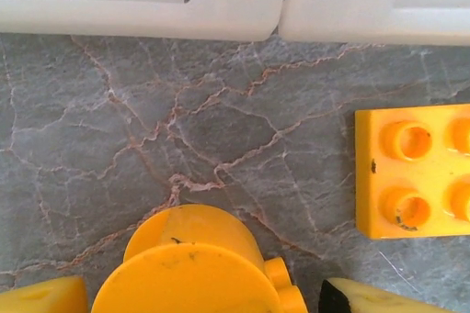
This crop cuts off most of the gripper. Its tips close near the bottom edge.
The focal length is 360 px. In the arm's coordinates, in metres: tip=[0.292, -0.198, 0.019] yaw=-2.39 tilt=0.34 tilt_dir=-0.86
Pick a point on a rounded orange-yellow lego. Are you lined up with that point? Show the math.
Rounded orange-yellow lego: pixel (183, 260)
Where the gripper would land: (196, 298)
Gap right in the image ≈ -0.003 m
Gap up in the image ≈ 0.020 m
Image right, in the arm's axes = (cos(yaw), sin(yaw)) = (cos(-2.39), sin(-2.39)) = (-0.731, -0.683)
Image up, in the arm's axes = (-sin(yaw), cos(yaw)) = (0.683, -0.731)
Move = gap right × image right + gap up × image up = -0.003 × (-0.731, -0.683) + 0.020 × (0.683, -0.731) = (0.016, -0.013) m
New position = tip + move = (0.292, -0.198) + (0.016, -0.013) = (0.308, -0.211) m
Distance to move = √(0.016² + (-0.013)²) = 0.021 m
Lined up (within 0.02 m)? 0.021 ≥ 0.02, so no
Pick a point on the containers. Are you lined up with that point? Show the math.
Containers: pixel (85, 14)
Where the gripper would land: (196, 298)
Gap right in the image ≈ -0.018 m
Gap up in the image ≈ 0.065 m
Image right, in the arm's axes = (cos(yaw), sin(yaw)) = (cos(-2.39), sin(-2.39)) = (-0.731, -0.683)
Image up, in the arm's axes = (-sin(yaw), cos(yaw)) = (0.683, -0.731)
Move = gap right × image right + gap up × image up = -0.018 × (-0.731, -0.683) + 0.065 × (0.683, -0.731) = (0.058, -0.035) m
New position = tip + move = (0.292, -0.198) + (0.058, -0.035) = (0.350, -0.233) m
Distance to move = √(0.058² + (-0.035)²) = 0.068 m
Lined up (within 0.02 m)? 0.068 ≥ 0.02, so no
